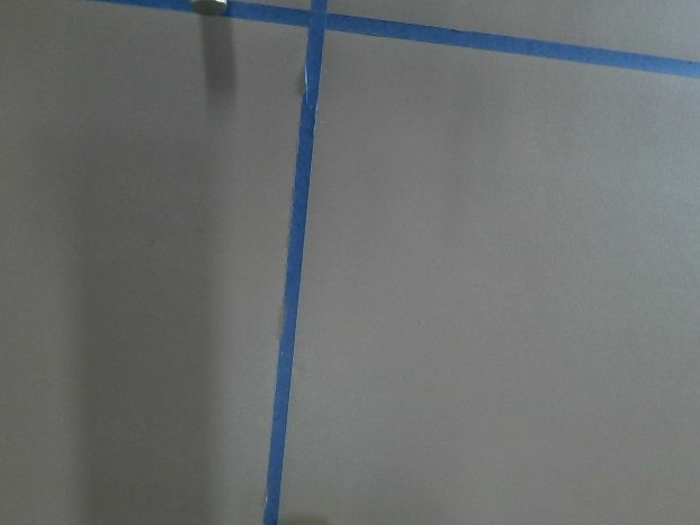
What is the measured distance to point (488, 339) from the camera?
14.00 inches

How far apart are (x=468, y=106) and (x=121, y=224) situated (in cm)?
23.4

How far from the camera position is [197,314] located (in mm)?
340

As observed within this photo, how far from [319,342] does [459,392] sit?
0.104 metres

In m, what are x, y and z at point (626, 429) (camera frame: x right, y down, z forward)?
(0.199, 0.120, 0.371)

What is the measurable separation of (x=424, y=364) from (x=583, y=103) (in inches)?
7.97

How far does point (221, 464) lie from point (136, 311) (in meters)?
0.119

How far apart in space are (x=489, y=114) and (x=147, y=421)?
303 mm

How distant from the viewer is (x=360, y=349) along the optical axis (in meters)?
0.350

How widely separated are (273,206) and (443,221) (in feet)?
0.368

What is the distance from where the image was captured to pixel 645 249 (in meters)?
0.356

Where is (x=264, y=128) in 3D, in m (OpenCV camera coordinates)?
(-0.054, -0.085, 0.328)

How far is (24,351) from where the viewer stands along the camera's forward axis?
33.4 centimetres

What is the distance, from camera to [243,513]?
14.12 inches

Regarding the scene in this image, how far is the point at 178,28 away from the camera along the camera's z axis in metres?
0.317

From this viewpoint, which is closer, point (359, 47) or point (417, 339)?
point (359, 47)

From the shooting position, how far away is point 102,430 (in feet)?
1.130

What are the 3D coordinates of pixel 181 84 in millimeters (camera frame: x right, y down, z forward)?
(-104, -110, 321)

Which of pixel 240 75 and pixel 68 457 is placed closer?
pixel 240 75

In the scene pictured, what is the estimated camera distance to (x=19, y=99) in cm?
31.5
